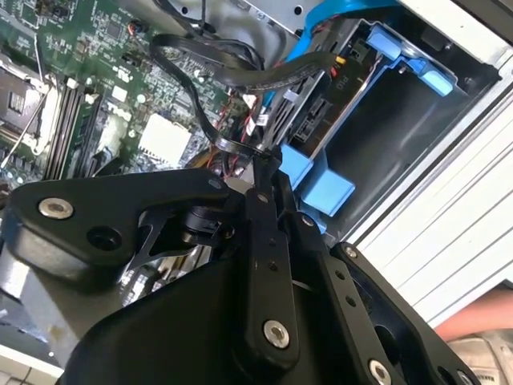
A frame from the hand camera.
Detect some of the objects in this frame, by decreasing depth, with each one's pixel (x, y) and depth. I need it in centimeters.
white heat sink: [164, 139], 33.2 cm
green motherboard: [113, 103], 32.6 cm
blue plastic drive bracket: [324, 190], 19.5 cm
blue plastic drive bracket: [295, 164], 18.7 cm
blue plastic drive bracket: [379, 38], 14.7 cm

